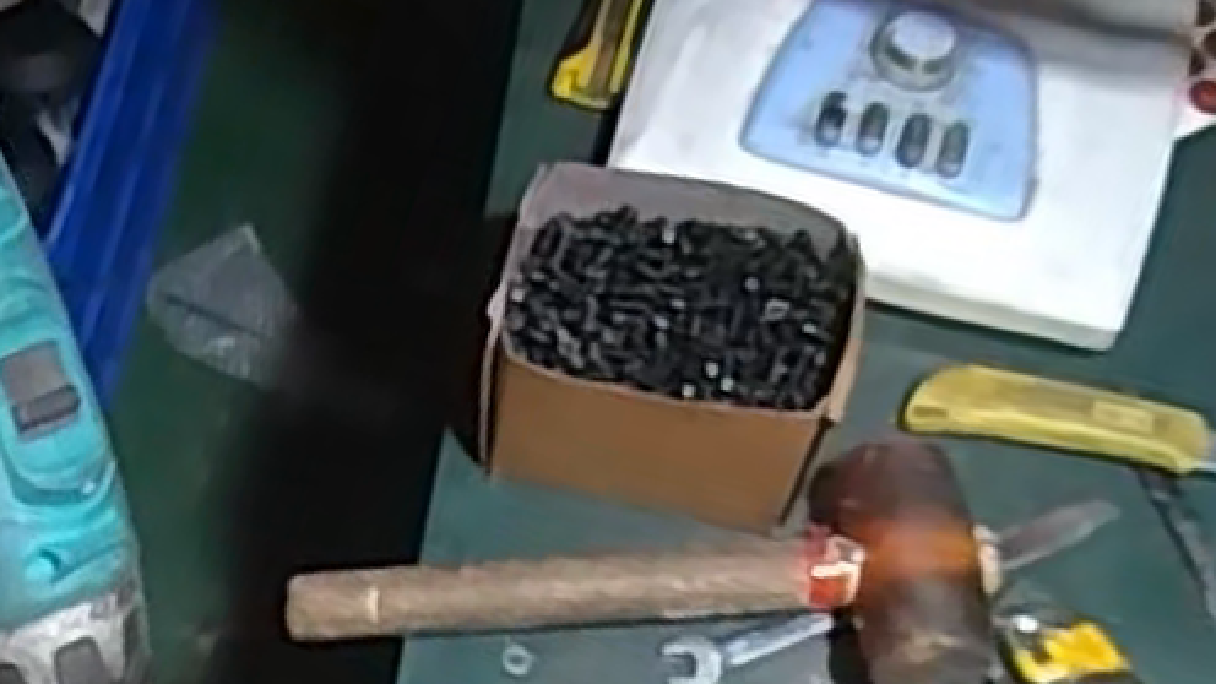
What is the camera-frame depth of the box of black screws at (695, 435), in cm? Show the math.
Edge pixels: (488, 302), (851, 386)
Physical size across the line of sight ≈ 15.4 cm
Apparent size = √((851 − 488)² + (386 − 302)²) = 373 px
Focal length ≈ 1790 px
Depth = focal length × physical size / apparent size = 1790 × 15.4 / 373 = 73.9 cm
